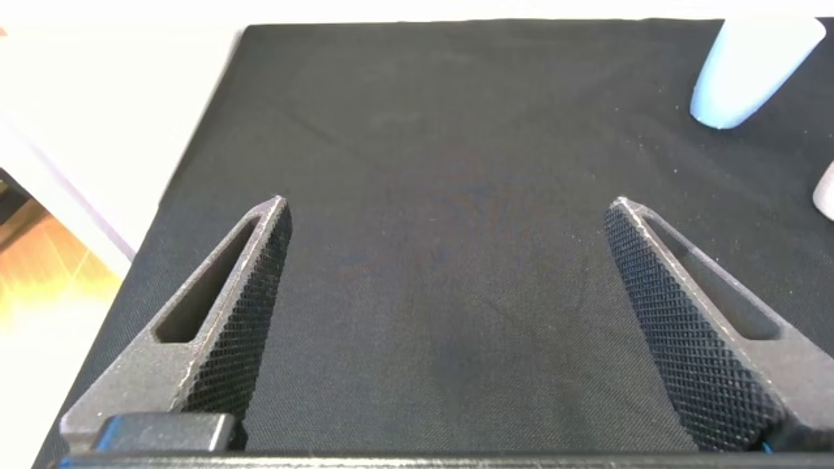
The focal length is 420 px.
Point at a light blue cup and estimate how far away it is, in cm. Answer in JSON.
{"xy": [748, 72], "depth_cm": 39.4}
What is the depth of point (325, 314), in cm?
33.9
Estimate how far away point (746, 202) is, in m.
0.395
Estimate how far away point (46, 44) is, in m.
0.338
